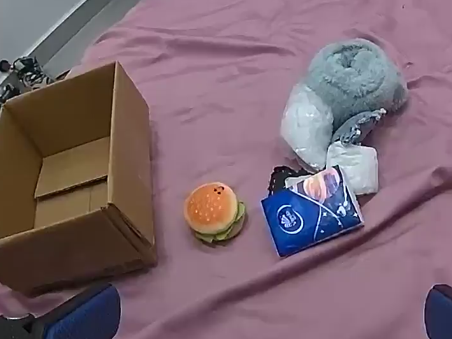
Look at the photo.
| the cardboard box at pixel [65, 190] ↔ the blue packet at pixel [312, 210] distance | 0.288 metres |
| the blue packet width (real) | 0.071 metres |
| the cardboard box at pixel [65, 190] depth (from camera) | 0.493 metres |
